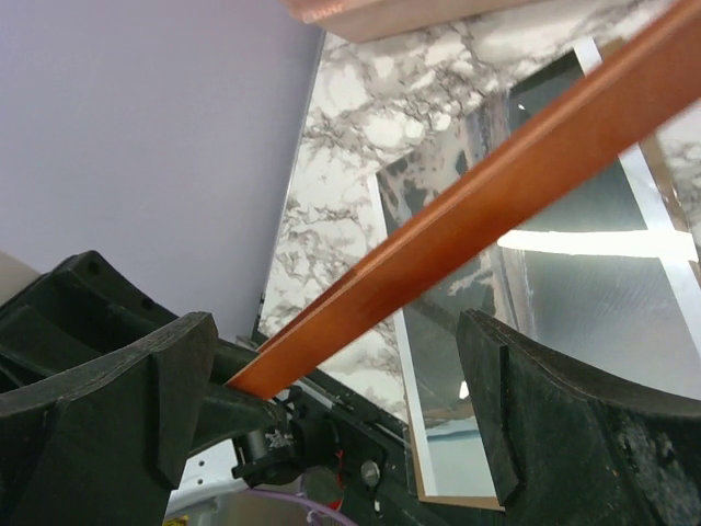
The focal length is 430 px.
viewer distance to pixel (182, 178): 67.7 centimeters.
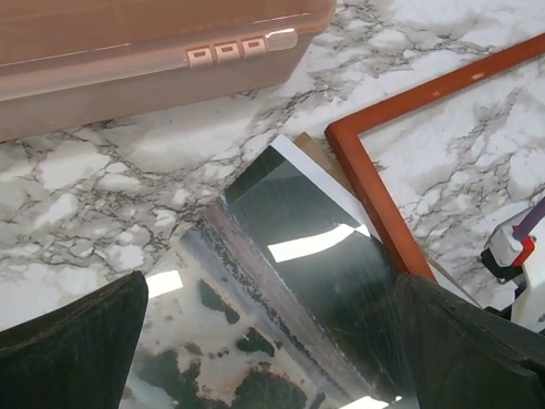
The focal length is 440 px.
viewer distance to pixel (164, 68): 30.6 centimeters.
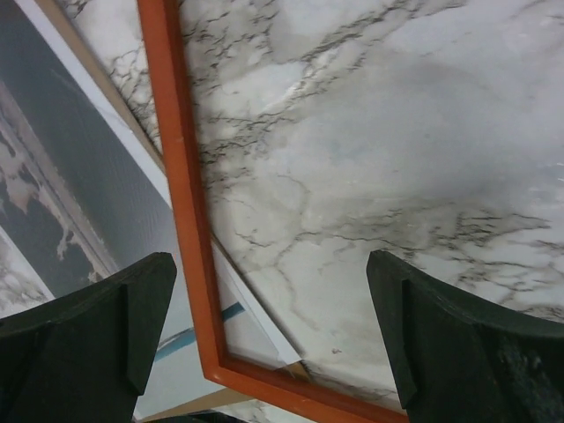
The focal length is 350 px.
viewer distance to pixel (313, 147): 20.4 centimeters.
